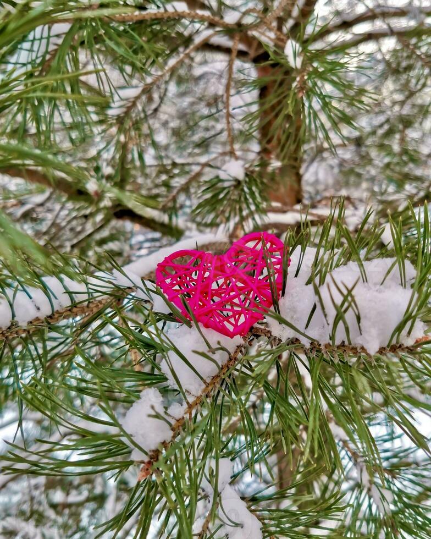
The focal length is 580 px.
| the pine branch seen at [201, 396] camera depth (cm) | 28.4 |
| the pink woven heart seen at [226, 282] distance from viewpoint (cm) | 31.0 |
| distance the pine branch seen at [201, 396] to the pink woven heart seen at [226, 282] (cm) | 6.2 |
